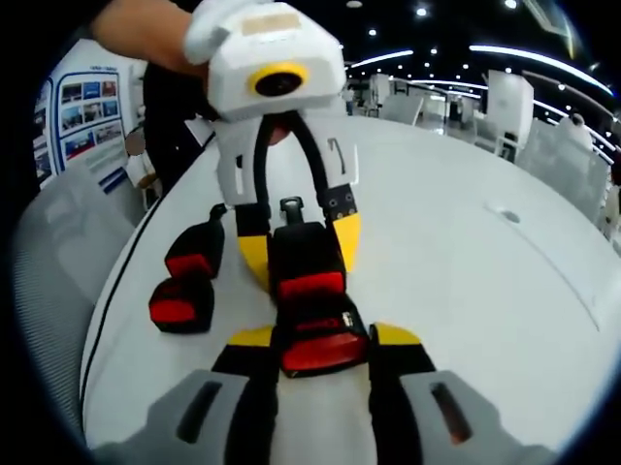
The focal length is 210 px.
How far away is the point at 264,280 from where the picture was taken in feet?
0.492

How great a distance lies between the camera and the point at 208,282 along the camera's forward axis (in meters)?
0.148

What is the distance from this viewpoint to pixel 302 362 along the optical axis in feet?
0.300

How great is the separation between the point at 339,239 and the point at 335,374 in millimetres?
93

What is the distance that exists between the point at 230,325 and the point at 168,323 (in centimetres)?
4.9

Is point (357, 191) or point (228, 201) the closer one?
point (228, 201)

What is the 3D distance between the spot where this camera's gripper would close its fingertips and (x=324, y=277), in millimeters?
37

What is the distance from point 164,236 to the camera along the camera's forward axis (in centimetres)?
22.9

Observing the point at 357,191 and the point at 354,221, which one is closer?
the point at 354,221

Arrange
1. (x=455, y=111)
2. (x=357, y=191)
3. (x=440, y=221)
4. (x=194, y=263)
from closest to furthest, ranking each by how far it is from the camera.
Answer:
(x=194, y=263) → (x=440, y=221) → (x=357, y=191) → (x=455, y=111)

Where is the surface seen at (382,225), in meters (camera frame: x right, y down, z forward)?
(0.071, -0.014, 0.216)

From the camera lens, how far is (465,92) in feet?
10.936

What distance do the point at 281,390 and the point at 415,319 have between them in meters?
0.100

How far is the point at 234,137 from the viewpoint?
0.367 ft

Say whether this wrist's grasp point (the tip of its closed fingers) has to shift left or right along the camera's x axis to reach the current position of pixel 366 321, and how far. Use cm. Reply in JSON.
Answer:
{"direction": "right", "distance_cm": 2.9}

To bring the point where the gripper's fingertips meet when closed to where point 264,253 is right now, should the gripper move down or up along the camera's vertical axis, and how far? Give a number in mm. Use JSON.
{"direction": "up", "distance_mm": 51}

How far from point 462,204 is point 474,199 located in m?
0.051

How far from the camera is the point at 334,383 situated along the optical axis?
0.317 feet

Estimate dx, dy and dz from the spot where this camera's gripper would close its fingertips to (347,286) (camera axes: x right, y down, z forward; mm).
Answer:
(19, -24, 30)

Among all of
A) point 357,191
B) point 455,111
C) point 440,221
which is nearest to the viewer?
point 440,221

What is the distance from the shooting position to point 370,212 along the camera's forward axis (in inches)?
9.35

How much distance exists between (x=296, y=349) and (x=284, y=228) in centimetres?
11.0

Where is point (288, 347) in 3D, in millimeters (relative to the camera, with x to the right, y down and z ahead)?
(-15, 55, 93)

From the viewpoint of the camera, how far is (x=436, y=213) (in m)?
0.231

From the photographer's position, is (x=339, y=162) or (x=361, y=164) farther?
(x=361, y=164)

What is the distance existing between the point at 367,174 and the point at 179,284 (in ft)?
1.044

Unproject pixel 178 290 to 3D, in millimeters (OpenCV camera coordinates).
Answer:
(-101, 38, 120)
